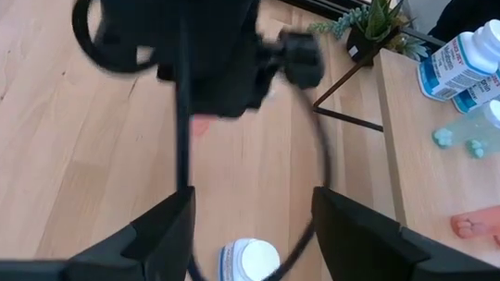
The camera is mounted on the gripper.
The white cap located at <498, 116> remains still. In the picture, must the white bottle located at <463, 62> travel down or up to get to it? down
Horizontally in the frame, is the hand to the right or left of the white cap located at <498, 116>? left
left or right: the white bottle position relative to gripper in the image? right
